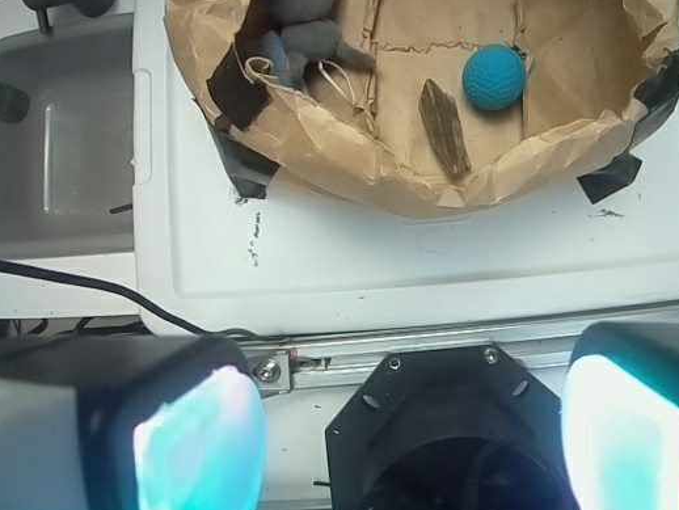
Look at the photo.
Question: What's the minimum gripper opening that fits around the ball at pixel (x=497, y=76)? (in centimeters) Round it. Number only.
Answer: 4

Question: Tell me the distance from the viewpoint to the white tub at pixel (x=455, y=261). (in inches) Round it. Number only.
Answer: 11

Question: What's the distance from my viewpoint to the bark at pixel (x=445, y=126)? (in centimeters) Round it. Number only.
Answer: 28

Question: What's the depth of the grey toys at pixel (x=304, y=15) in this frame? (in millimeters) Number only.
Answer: 267

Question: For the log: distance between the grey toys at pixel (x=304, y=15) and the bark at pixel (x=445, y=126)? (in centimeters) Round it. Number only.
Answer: 11

